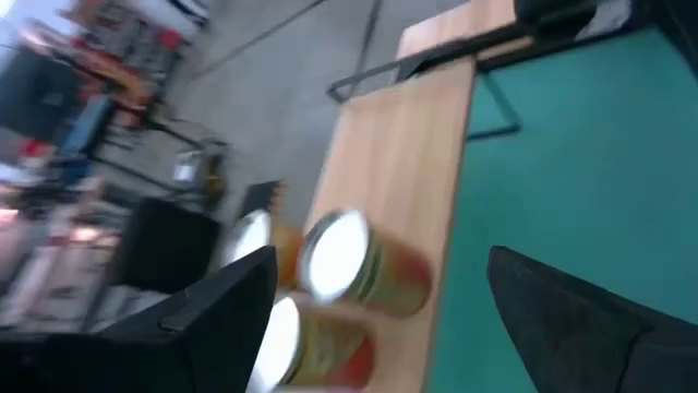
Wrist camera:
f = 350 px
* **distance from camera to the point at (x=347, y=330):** 0.29 m.
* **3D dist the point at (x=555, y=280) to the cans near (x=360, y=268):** 0.17 m.
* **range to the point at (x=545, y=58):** 0.48 m.
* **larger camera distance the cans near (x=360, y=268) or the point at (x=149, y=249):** The point at (x=149, y=249).
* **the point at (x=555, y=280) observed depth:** 0.08 m.
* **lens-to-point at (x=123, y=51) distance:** 4.50 m.
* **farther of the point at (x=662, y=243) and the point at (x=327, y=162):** The point at (x=327, y=162).
